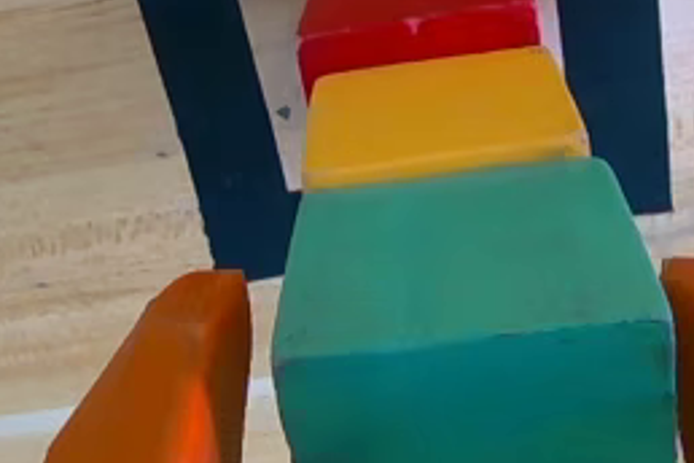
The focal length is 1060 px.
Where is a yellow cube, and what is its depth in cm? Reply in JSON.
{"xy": [485, 109], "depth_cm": 15.0}
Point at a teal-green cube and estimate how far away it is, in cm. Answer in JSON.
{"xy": [474, 337], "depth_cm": 11.1}
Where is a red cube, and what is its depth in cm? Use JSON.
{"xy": [450, 6], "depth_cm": 17.4}
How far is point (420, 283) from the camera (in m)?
0.120
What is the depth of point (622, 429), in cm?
11.6
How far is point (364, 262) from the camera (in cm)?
12.4
